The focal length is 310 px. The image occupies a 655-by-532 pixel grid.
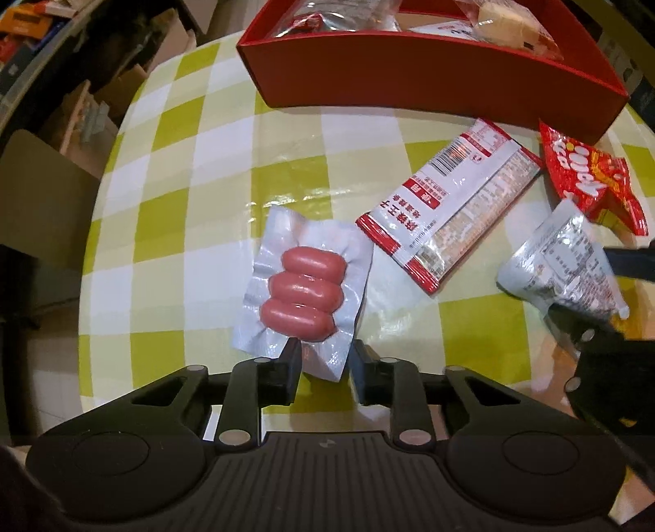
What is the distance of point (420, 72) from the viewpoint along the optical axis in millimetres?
159

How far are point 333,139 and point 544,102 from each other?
158 millimetres

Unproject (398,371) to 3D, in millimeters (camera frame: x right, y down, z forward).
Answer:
(23, 30, 93)

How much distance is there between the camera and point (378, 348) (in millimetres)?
165

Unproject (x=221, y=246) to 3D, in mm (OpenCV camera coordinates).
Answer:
(-70, -21, 196)

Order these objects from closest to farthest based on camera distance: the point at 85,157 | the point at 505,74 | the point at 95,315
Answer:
the point at 505,74 → the point at 95,315 → the point at 85,157

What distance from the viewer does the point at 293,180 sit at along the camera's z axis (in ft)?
0.65

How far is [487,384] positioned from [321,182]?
0.16m

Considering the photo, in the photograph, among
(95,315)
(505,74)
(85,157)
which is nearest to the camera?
(505,74)

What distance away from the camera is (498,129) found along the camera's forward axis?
0.578ft

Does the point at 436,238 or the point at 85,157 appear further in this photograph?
the point at 85,157

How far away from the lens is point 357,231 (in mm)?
182

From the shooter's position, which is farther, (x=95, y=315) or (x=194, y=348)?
(x=95, y=315)

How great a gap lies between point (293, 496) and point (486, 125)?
230 mm

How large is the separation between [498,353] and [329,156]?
16.5 centimetres

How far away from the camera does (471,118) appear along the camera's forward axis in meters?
0.19

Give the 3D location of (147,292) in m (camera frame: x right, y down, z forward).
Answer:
(-0.133, 0.011, 0.198)

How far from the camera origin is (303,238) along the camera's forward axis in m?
0.18

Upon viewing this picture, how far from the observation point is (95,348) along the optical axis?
0.20m

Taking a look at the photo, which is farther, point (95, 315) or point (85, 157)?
point (85, 157)

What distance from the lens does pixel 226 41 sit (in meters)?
0.27

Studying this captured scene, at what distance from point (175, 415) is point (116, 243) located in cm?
21.9

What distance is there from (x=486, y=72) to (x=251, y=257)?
0.20m
